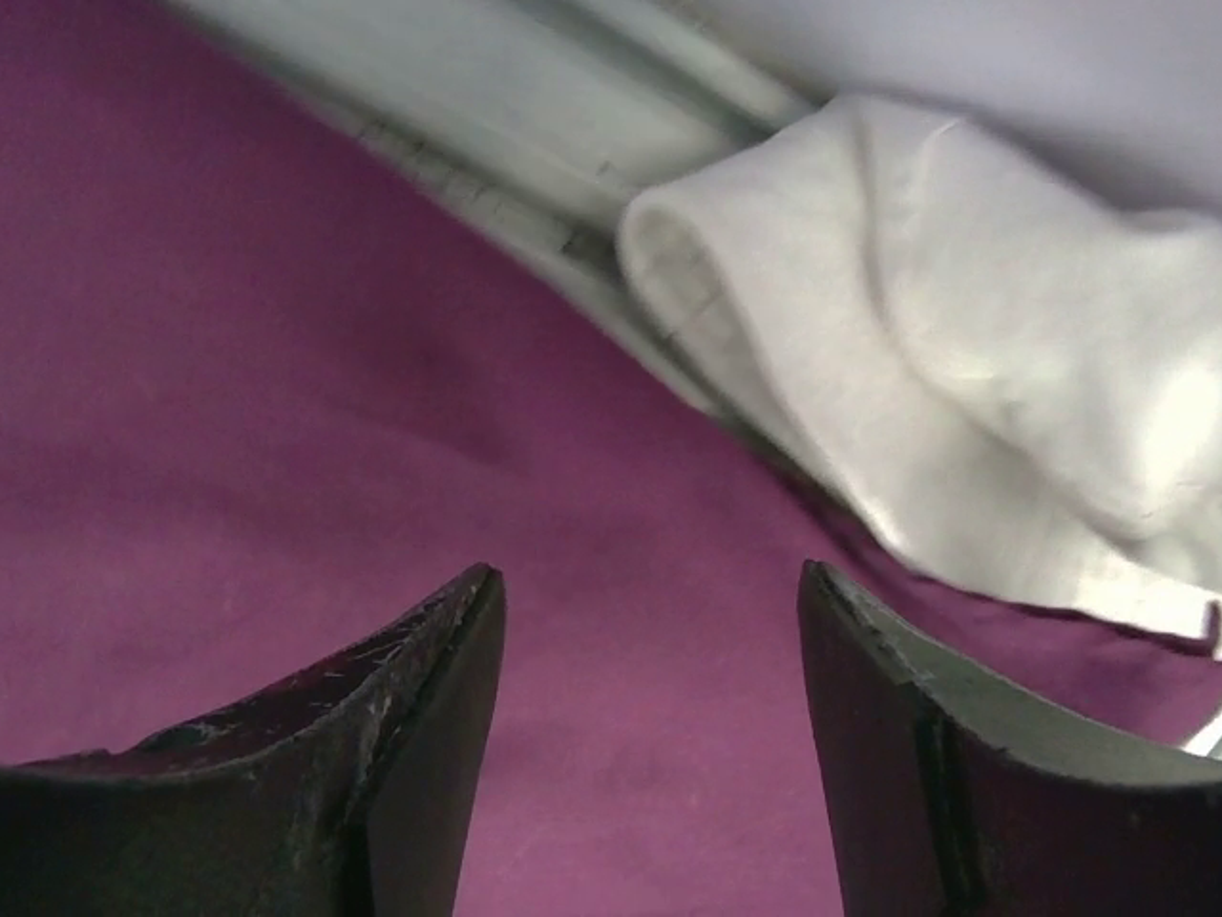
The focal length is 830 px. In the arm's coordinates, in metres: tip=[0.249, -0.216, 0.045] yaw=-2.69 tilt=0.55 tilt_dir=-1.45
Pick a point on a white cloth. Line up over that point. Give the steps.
White cloth: pixel (1074, 390)
Spot straight below the gripper: (625, 513)
Error right in the picture ~ 0.084 m
Error up in the picture ~ 0.031 m
Picture right, in the arm's axes = (cos(yaw), sin(yaw)) = (cos(-2.69), sin(-2.69)) = (-0.900, -0.436)
Picture up, in the arm's axes = (-sin(yaw), cos(yaw)) = (0.436, -0.900)
Move = error right * picture right + error up * picture up = 0.084 * (-0.900, -0.436) + 0.031 * (0.436, -0.900) = (-0.062, -0.065) m
Goal = tip + move = (0.249, -0.216) + (-0.062, -0.065) = (0.187, -0.281) m
Length of the move = sqrt((-0.062)**2 + (-0.065)**2) = 0.090 m
Lined up already (within 0.02 m)? 0.090 >= 0.02, so no
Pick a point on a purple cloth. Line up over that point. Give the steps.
Purple cloth: pixel (235, 402)
Spot straight below the gripper: (625, 513)
Error right in the picture ~ -0.073 m
Error up in the picture ~ 0.029 m
Picture right, in the arm's axes = (cos(yaw), sin(yaw)) = (cos(-2.69), sin(-2.69)) = (-0.900, -0.436)
Picture up, in the arm's axes = (-sin(yaw), cos(yaw)) = (0.436, -0.900)
Move = error right * picture right + error up * picture up = -0.073 * (-0.900, -0.436) + 0.029 * (0.436, -0.900) = (0.078, 0.006) m
Goal = tip + move = (0.249, -0.216) + (0.078, 0.006) = (0.327, -0.210) m
Length of the move = sqrt(0.078**2 + 0.006**2) = 0.078 m
Lined up already (within 0.02 m)? 0.078 >= 0.02, so no
